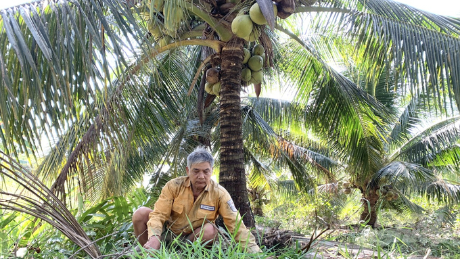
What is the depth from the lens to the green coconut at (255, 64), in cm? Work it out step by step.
Opposite edges: (247, 63), (263, 63)
Real size across the line of sight ≈ 17.0 cm
Apparent size = 263 - 247 = 16 px
Focal length ≈ 380 px
Depth = focal length * real size / apparent size = 380 * 17.0 / 16 = 403.8 cm
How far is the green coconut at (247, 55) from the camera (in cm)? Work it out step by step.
Opposite edges: (246, 48), (245, 64)
Real size across the line of sight ≈ 16.8 cm
Apparent size = sqrt((246 - 245)^2 + (64 - 48)^2) = 16 px
Depth = focal length * real size / apparent size = 380 * 16.8 / 16 = 399.0 cm
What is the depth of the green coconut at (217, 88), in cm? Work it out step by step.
Opposite edges: (218, 81), (216, 96)
Real size across the line of sight ≈ 15.1 cm
Apparent size = sqrt((218 - 216)^2 + (96 - 81)^2) = 15 px
Depth = focal length * real size / apparent size = 380 * 15.1 / 15 = 382.5 cm
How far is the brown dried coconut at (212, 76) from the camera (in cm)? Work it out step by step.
Opposite edges: (212, 67), (212, 84)
Real size across the line of sight ≈ 17.0 cm
Apparent size = 84 - 67 = 17 px
Depth = focal length * real size / apparent size = 380 * 17.0 / 17 = 380.0 cm
